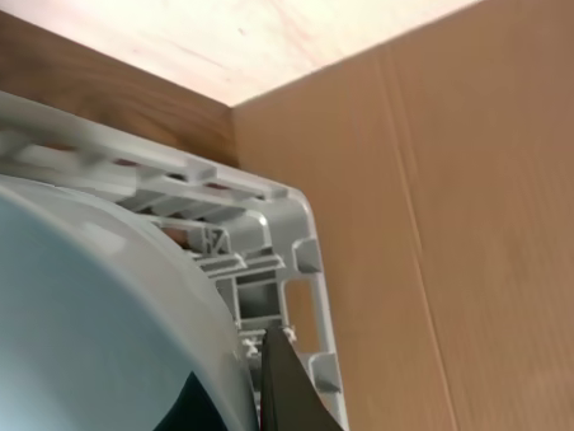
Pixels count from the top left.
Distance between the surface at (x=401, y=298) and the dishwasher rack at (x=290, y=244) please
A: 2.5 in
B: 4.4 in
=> B
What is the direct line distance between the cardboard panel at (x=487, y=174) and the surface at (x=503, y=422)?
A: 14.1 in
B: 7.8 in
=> B
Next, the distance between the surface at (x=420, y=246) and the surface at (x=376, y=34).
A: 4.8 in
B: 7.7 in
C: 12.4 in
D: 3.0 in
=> B
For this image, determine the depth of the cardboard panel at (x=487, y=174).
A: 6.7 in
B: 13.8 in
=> B
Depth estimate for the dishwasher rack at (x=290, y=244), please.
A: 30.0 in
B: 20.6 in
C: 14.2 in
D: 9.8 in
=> C
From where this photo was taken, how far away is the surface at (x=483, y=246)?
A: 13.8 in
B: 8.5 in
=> A
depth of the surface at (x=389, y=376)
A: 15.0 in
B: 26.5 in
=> A
